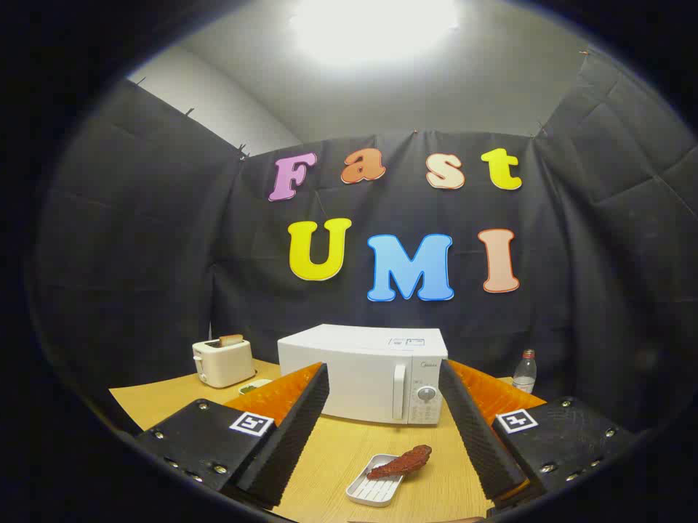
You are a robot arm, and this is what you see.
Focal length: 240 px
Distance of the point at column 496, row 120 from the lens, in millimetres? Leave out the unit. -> 1738
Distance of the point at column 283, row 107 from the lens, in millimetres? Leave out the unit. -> 2105
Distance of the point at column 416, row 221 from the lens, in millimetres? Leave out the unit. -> 942
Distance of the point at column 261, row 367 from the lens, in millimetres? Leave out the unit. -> 865
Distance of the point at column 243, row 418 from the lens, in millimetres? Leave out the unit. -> 66
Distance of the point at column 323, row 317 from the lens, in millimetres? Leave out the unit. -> 952
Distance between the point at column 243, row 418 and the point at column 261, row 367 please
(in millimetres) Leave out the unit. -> 968
